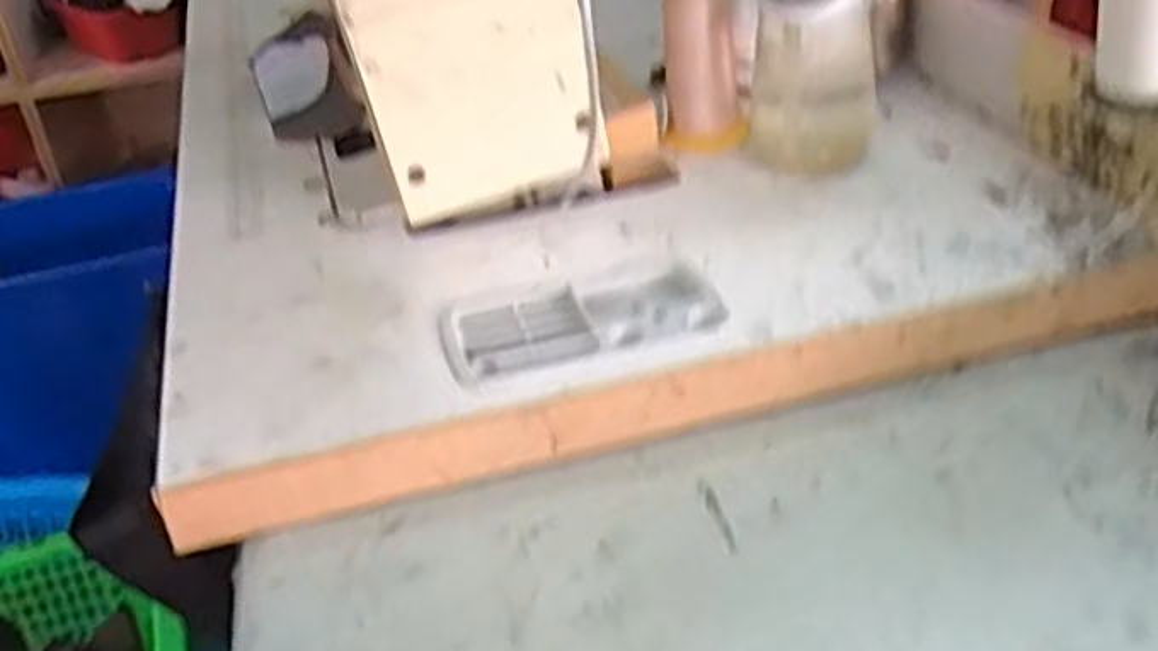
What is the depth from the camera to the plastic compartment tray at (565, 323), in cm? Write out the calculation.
Edges: (443, 351), (715, 288)
Physical size parallel to the image plane: about 14.8 cm
Apparent size = sqrt((715 - 443)^2 + (351 - 288)^2) = 279 px
Focal length: about 1140 px
Distance from the camera = focal length * physical size / apparent size = 1140 * 14.8 / 279 = 60.5 cm
